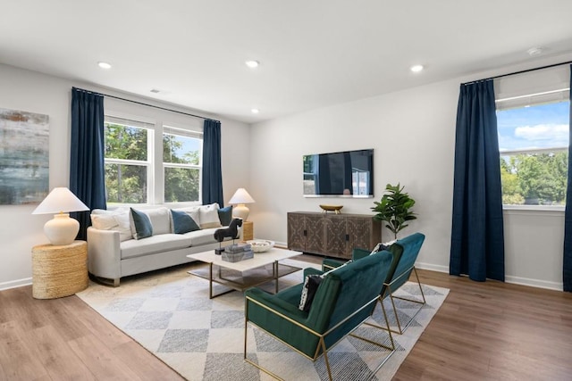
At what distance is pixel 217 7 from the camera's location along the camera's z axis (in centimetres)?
251

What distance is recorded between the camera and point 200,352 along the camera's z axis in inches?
85.4

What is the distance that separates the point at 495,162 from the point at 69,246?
17.5 feet

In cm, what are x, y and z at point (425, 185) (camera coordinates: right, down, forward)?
(211, -8, 440)

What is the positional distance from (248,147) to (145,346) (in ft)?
16.7

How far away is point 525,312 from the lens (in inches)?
113

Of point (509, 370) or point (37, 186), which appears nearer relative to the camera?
point (509, 370)

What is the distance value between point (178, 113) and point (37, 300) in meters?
3.58

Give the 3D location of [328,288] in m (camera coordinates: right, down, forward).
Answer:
(0.22, 0.52, 1.54)

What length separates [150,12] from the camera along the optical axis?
256cm

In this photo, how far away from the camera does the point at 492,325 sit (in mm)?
2602

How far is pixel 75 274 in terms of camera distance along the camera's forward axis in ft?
11.2

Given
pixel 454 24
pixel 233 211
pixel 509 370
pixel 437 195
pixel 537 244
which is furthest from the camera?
pixel 233 211

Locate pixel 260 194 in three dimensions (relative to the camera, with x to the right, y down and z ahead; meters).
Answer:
(-0.58, 0.10, 6.69)

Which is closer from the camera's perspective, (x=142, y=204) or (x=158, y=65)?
(x=158, y=65)

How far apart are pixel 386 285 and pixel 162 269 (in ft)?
11.1

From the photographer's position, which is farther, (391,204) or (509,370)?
(391,204)

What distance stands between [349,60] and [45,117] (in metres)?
4.03

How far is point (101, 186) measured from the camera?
4.30 m

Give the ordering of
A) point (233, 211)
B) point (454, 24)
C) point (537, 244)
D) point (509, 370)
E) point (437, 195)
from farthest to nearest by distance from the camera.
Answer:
point (233, 211) → point (437, 195) → point (537, 244) → point (454, 24) → point (509, 370)

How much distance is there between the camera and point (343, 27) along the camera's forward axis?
2.81m

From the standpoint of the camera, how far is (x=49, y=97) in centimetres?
394

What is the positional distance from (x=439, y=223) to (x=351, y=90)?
243 centimetres
